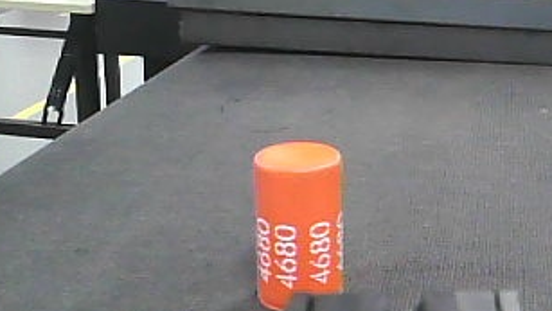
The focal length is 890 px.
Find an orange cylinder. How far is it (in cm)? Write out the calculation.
Pixel: (297, 177)
Edges: (256, 226), (342, 226)
Size in the image = 342 - 256 = 86 px
True size ≈ 4.3 cm
Distance = focal length × true size / size in the image = 890 × 4.3 / 86 = 44.5 cm
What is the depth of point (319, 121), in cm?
74.6
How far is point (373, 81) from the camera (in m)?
0.866
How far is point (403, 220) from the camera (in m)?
0.552
